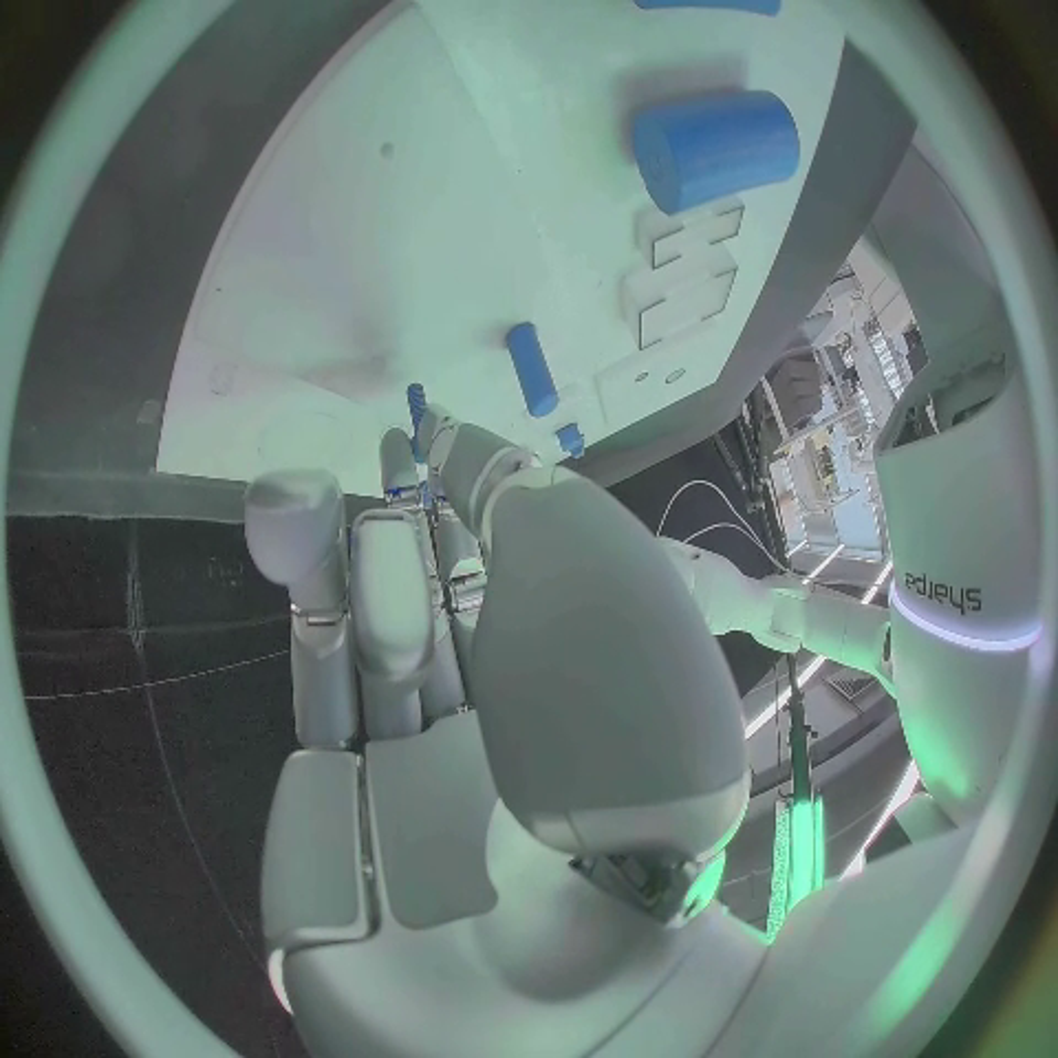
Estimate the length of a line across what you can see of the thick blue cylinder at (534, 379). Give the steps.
Actual size ≈ 4.5 cm
Opposite edges: (518, 326), (546, 415)
Size in pixels = √((546 − 518)² + (415 − 326)²) = 93 px
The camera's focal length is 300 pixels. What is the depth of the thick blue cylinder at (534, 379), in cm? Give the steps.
Distance from the camera = focal length × actual size ÷ size in pixels = 300 × 4.5 ÷ 93 = 14.5 cm
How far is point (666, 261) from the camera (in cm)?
12.0
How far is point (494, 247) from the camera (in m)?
0.11
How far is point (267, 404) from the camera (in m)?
0.13
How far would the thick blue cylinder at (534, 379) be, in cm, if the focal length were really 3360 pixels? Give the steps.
Distance from the camera = focal length × actual size ÷ size in pixels = 3360 × 4.5 ÷ 93 = 162.6 cm
